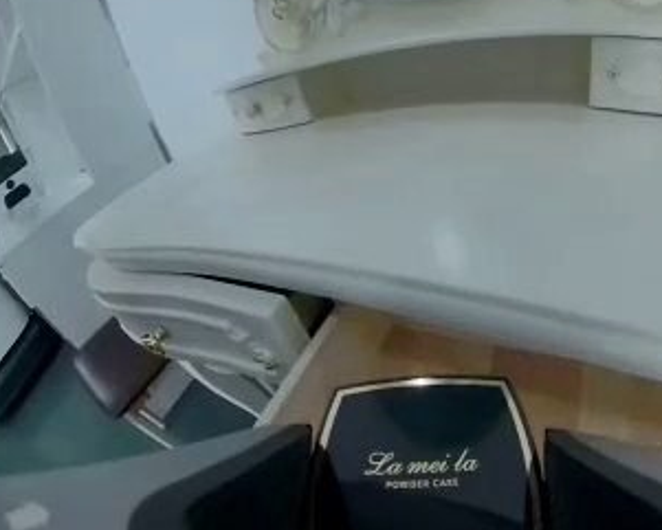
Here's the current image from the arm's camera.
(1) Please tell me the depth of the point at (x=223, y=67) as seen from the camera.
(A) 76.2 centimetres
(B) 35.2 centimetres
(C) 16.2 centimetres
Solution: (A)
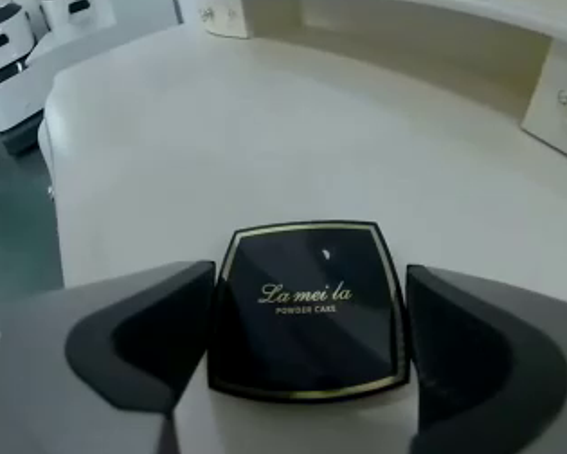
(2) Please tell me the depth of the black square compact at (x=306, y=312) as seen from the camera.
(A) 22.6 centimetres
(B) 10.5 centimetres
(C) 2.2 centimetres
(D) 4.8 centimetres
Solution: (B)
